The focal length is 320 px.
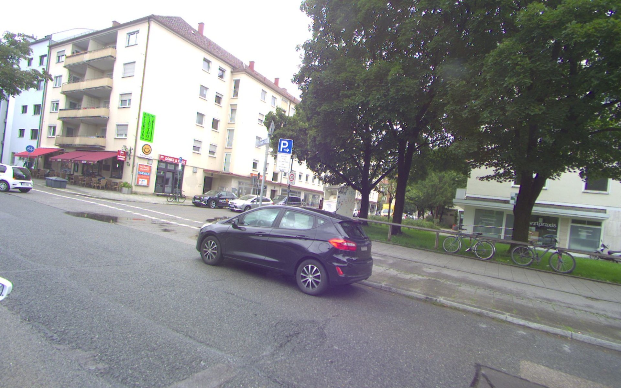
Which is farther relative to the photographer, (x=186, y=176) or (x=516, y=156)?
(x=186, y=176)

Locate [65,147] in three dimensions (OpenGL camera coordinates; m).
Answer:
(-26.27, 5.67, -34.06)

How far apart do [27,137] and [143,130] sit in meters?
23.1

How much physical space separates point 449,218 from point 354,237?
49820 mm

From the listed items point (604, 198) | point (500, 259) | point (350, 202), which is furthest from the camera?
point (604, 198)

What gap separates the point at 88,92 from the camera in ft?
106

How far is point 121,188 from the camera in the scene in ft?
93.7

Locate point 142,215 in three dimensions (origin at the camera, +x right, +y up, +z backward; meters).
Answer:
(-7.70, -0.57, -14.50)

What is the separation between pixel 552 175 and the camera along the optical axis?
37.0ft

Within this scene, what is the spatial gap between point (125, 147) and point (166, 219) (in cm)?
1795

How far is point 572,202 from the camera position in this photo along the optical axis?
2202 cm

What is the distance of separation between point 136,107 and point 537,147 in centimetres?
2950

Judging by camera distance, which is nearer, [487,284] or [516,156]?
[487,284]

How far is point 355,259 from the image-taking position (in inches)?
221

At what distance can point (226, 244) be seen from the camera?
6523mm

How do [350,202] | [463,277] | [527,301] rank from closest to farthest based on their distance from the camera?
[527,301], [463,277], [350,202]

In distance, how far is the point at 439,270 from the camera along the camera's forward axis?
8.86 m

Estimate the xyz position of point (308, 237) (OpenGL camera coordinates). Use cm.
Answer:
(-7, -59, -574)

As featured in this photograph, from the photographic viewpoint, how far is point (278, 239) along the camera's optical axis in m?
5.92

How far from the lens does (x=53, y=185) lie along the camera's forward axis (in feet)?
77.2

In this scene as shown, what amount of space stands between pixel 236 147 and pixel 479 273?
3051 centimetres

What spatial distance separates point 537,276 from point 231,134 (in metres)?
32.6

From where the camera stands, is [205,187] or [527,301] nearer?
[527,301]
